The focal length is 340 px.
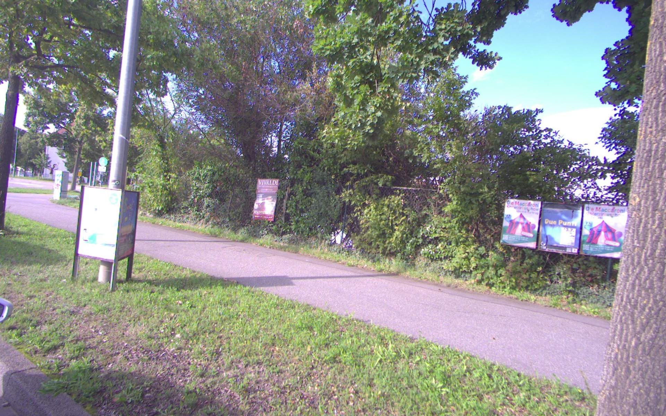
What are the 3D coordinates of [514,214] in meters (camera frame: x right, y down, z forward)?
(3.49, -0.06, 6.62)

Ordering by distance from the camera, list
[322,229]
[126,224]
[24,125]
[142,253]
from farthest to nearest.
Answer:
1. [24,125]
2. [322,229]
3. [142,253]
4. [126,224]

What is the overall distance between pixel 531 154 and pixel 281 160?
22.5ft

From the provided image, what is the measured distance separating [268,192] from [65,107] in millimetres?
26256

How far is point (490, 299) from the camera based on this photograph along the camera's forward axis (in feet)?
19.3

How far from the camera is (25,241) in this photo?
6.59 meters

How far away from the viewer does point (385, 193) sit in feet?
28.0

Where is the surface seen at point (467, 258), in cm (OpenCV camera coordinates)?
(269, 79, 691)

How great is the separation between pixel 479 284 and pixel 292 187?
5477 mm

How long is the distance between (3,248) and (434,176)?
8.31 m

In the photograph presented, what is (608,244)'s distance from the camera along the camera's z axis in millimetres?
5872

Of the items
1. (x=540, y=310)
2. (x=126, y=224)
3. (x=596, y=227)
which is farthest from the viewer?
(x=596, y=227)

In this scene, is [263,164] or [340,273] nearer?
[340,273]

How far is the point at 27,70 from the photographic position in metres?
6.78

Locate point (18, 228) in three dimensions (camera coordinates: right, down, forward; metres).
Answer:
(-7.12, 0.25, 7.70)

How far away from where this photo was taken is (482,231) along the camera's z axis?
756 cm

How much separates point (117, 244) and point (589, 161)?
804 centimetres

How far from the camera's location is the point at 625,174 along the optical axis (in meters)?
7.03

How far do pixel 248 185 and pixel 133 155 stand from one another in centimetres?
3629

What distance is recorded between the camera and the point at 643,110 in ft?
5.87

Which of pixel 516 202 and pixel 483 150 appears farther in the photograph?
pixel 483 150

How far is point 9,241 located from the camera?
641 cm

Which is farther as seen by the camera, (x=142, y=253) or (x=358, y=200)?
(x=358, y=200)
